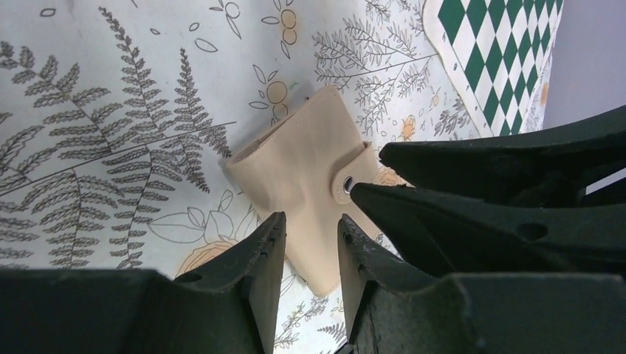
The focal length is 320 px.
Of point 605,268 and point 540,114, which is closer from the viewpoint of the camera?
point 605,268

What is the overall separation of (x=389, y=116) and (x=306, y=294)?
138 millimetres

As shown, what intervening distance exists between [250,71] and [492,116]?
33.3 centimetres

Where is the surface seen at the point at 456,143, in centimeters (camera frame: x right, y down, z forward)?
(7.0, -1.8, 15.7)

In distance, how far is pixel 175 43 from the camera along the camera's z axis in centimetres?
12.4

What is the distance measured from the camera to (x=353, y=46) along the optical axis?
0.635 feet

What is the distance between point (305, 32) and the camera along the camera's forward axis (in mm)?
166

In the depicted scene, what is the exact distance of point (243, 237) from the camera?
16.3cm

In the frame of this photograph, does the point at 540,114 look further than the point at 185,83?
Yes

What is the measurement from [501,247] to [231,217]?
116 mm

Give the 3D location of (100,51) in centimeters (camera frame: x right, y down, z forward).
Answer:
(-7.4, -4.5, 10.8)

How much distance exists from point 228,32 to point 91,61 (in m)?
0.055

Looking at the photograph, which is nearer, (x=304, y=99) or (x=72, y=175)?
(x=72, y=175)

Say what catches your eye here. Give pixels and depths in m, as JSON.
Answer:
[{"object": "card holder", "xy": [303, 177], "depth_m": 0.162}]

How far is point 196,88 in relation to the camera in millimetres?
133

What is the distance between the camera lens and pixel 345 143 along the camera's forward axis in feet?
0.583

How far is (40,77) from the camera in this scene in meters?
0.099

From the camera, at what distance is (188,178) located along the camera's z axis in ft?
0.452
